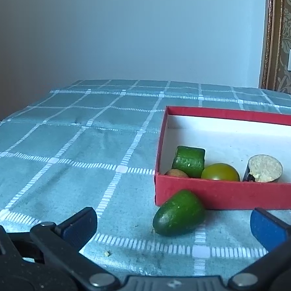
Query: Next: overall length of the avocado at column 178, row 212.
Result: 4.1 centimetres
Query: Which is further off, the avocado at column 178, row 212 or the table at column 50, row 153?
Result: The table
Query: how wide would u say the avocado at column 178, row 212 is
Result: 2.9 centimetres
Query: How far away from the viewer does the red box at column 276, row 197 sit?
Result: 19.9 centimetres
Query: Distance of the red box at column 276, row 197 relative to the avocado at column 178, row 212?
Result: 9.0 centimetres
